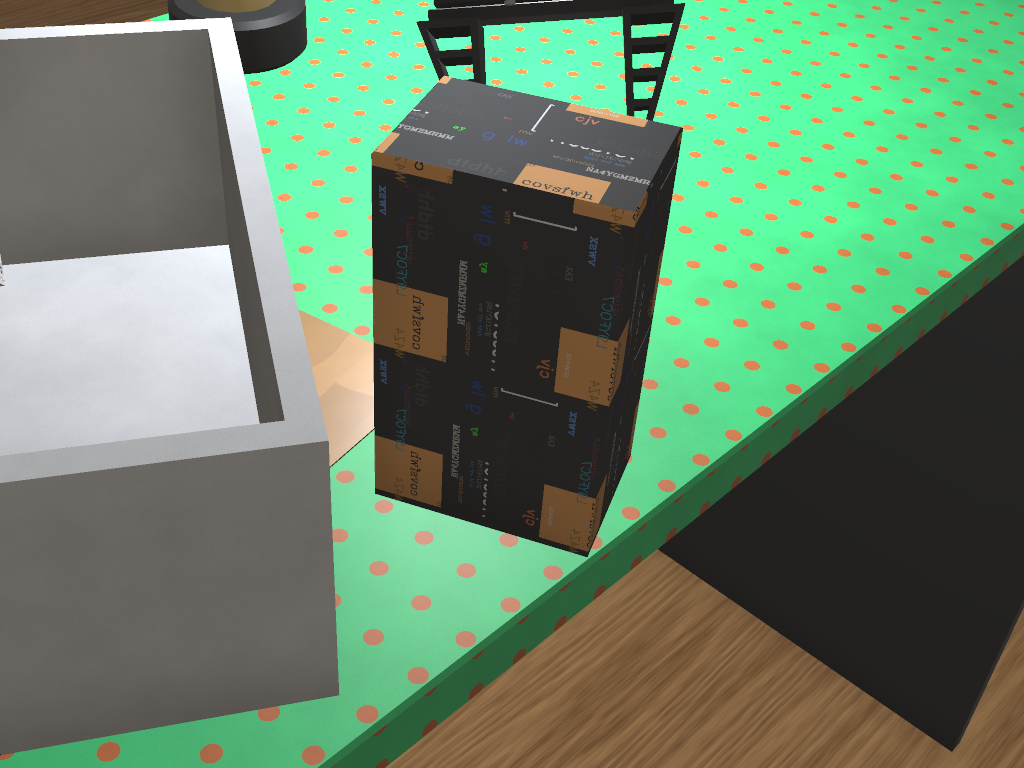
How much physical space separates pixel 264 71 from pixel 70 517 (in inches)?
20.12

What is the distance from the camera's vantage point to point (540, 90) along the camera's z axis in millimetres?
819

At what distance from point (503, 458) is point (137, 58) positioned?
0.858ft

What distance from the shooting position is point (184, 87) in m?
0.597

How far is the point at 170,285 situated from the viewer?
24.62 inches

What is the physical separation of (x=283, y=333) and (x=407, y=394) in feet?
0.279

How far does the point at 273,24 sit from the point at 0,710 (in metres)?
0.511

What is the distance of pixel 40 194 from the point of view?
2.007ft

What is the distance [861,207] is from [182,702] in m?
0.480

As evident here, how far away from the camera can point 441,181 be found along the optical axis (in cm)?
42.2

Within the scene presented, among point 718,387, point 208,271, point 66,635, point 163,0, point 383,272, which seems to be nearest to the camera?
point 66,635

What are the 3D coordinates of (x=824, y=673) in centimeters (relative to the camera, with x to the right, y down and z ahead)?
(39.7, 36.8, 162.2)

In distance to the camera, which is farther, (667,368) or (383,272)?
(667,368)

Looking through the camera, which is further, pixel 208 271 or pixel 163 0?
pixel 163 0

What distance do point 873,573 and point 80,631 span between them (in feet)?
4.106

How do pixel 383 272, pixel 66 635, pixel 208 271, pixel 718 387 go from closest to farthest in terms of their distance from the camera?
pixel 66 635, pixel 383 272, pixel 718 387, pixel 208 271

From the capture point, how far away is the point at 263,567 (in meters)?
0.398

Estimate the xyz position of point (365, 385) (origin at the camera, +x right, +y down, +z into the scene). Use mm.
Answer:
(-66, 1, 578)

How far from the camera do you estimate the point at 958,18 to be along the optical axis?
3.125 feet

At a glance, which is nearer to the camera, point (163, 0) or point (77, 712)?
point (77, 712)

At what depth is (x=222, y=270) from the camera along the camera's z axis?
638 mm

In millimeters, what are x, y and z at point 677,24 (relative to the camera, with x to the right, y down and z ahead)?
(71, -155, 549)

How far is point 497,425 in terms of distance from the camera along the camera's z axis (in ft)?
1.571
